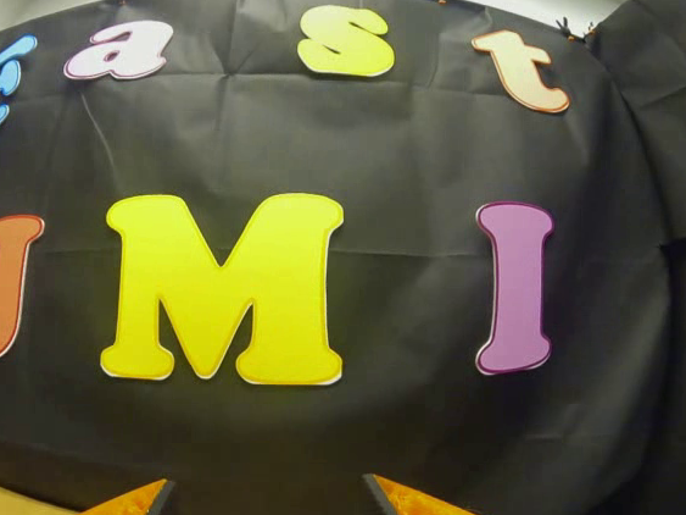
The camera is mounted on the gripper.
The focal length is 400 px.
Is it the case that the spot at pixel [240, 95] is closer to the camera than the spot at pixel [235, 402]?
no
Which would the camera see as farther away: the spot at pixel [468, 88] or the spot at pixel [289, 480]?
the spot at pixel [468, 88]
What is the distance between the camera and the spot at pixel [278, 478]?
~19.9 inches
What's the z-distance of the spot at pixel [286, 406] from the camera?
~20.0 inches
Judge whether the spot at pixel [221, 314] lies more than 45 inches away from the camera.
no
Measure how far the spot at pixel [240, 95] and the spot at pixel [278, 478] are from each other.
~28.3 inches
